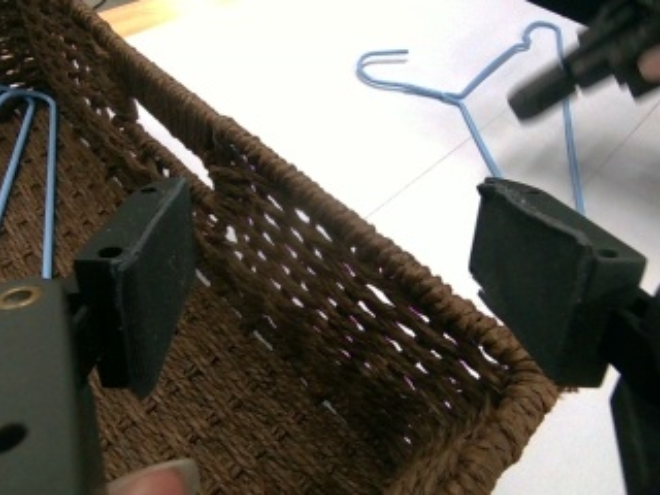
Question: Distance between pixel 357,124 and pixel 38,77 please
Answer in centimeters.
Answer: 25

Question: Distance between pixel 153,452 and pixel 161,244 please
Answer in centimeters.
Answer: 15

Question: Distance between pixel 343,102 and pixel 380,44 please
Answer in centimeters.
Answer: 11

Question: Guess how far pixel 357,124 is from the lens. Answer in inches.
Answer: 15

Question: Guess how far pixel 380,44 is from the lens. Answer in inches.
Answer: 18

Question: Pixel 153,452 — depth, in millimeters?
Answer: 197

